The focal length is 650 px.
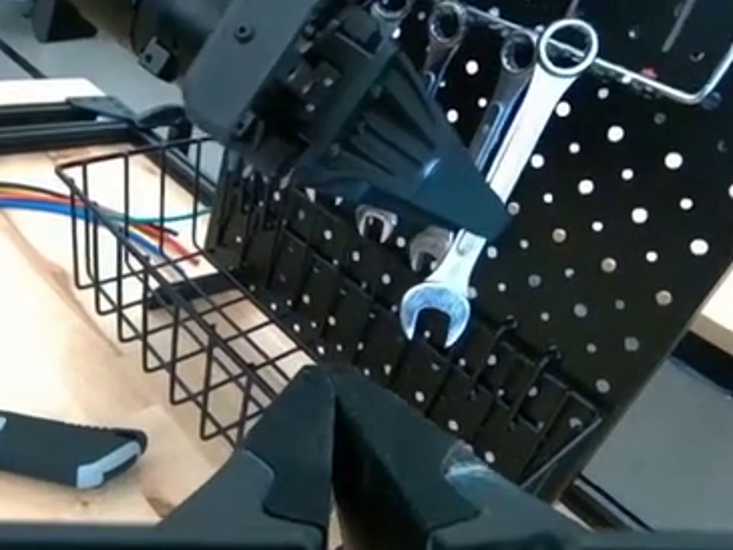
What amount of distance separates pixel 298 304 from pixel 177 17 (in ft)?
0.811

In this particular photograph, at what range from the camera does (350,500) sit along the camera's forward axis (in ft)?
0.280

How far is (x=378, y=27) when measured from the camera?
0.220 metres

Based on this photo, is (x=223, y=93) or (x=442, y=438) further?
(x=223, y=93)

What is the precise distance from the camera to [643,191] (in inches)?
11.48

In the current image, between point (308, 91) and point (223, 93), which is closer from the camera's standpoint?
point (223, 93)

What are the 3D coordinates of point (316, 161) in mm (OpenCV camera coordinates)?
(-18, -40, 229)

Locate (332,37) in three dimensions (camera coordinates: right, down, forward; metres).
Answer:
(-0.012, -0.079, 0.215)

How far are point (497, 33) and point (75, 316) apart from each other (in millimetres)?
323

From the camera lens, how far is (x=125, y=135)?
672 millimetres

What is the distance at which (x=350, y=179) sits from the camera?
0.790 feet

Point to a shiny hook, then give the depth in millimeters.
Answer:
[665,89], 269 millimeters

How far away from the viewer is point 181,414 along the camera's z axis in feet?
1.296

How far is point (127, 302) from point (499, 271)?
0.890 feet

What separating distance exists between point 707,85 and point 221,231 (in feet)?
1.074

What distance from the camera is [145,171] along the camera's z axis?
634 millimetres

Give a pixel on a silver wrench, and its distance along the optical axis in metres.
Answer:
(531, 125), 0.307 metres

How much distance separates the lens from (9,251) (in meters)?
0.465

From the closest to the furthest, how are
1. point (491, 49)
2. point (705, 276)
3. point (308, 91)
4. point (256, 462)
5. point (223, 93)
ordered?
point (256, 462) → point (223, 93) → point (308, 91) → point (705, 276) → point (491, 49)
